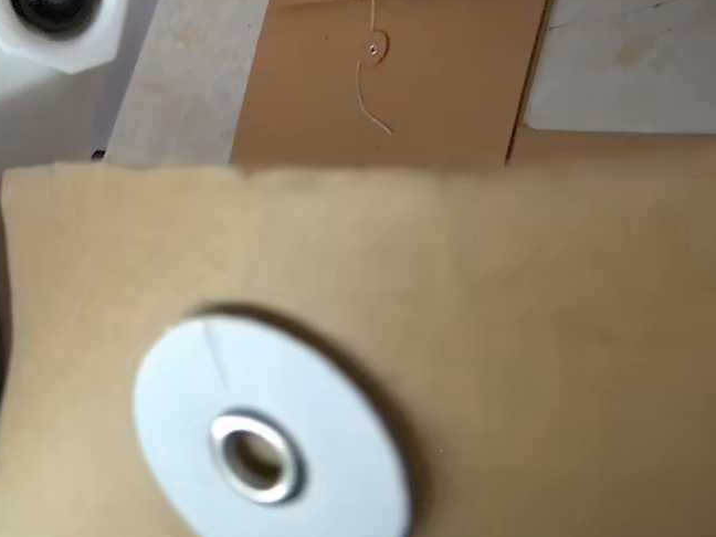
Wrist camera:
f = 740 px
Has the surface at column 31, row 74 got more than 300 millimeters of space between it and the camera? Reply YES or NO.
NO.
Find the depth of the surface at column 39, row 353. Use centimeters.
About 8.3 centimeters from the camera.
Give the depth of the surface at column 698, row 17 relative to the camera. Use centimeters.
Estimated at 45.5 centimeters.
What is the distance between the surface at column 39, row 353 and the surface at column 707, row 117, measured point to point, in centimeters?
About 41.8 centimeters, straight-line.
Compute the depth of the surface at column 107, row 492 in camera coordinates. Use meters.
The surface at column 107, row 492 sits about 0.078 meters away.
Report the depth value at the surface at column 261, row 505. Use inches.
It's 2.7 inches away.
